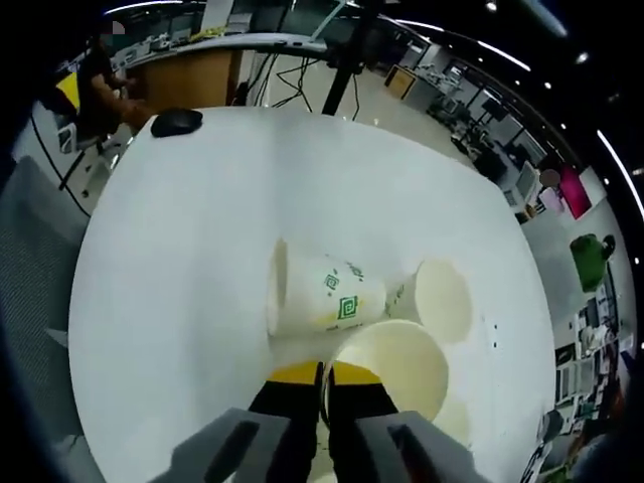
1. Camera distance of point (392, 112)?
roughly 247.2 cm
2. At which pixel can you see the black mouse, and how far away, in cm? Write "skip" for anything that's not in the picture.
(176, 123), 22.5 cm
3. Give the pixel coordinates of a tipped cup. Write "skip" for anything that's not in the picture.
(317, 299)
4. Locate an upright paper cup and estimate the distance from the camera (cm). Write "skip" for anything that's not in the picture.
(387, 367), 13.4 cm
